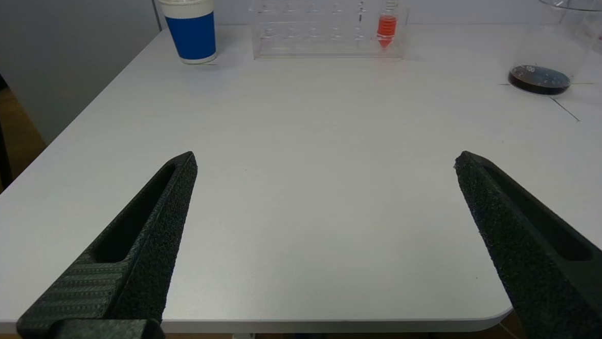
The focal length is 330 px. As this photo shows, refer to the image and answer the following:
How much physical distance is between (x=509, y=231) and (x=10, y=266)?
32.0cm

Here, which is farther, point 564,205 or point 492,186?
point 564,205

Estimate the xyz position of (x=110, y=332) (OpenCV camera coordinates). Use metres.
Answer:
(-0.033, 0.029, 0.058)

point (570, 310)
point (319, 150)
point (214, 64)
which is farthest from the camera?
point (214, 64)

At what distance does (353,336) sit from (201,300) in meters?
0.105

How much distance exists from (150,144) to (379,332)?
0.959ft

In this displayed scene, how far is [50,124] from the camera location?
898 mm

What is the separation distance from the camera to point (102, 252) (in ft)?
0.248

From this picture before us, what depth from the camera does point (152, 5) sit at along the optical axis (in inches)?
26.13

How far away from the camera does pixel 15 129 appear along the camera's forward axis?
180.0 centimetres

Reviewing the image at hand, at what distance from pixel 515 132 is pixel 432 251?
209mm

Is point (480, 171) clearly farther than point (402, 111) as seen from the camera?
No

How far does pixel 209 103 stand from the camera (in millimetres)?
424

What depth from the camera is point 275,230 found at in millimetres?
266

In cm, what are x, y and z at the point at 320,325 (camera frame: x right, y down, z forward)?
(1.3, 10.1, 21.1)

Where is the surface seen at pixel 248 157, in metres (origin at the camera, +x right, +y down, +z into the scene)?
(-0.054, -0.012, 0.338)

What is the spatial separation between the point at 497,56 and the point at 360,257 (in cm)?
46.7

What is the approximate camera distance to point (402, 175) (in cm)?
31.3

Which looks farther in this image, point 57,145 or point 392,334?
point 57,145

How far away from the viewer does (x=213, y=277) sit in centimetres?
23.5

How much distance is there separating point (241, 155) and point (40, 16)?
0.678 meters

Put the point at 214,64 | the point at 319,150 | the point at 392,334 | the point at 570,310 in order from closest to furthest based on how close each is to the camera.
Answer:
the point at 570,310 → the point at 392,334 → the point at 319,150 → the point at 214,64

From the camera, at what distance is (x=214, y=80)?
477 millimetres
